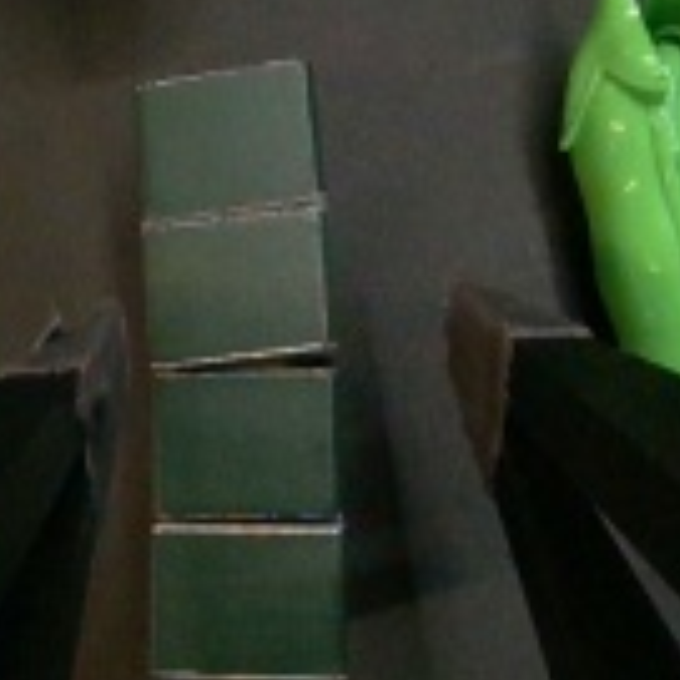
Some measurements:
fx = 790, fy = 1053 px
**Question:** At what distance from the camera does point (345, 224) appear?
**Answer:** 187 mm.

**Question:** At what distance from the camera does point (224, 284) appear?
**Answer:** 152 mm.

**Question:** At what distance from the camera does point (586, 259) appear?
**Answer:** 188 mm.

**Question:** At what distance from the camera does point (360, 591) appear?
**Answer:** 184 mm.

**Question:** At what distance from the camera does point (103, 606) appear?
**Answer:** 183 mm.

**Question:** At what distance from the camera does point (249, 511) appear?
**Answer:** 151 mm.

